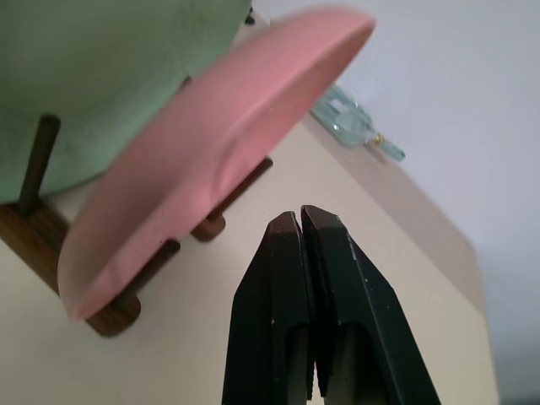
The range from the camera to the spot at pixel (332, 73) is 16.9 cm.
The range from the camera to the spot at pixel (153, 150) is 7.9 cm.
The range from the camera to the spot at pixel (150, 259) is 14.2 cm.
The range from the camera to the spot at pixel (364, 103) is 62.4 cm.
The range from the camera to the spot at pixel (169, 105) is 8.3 cm.
